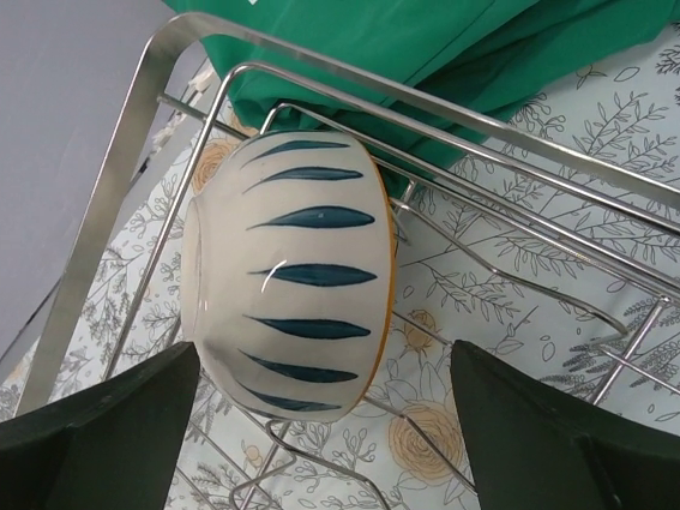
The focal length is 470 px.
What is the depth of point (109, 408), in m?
0.09
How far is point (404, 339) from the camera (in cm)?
24.1
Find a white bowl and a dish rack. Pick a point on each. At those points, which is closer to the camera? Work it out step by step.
White bowl: pixel (288, 252), depth ≈ 13.3 cm
Dish rack: pixel (187, 29), depth ≈ 15.9 cm
Comparison: 13.3 < 15.9
Closer: white bowl
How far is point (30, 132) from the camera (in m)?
0.28
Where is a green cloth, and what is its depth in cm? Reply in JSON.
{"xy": [483, 54], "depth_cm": 19.6}
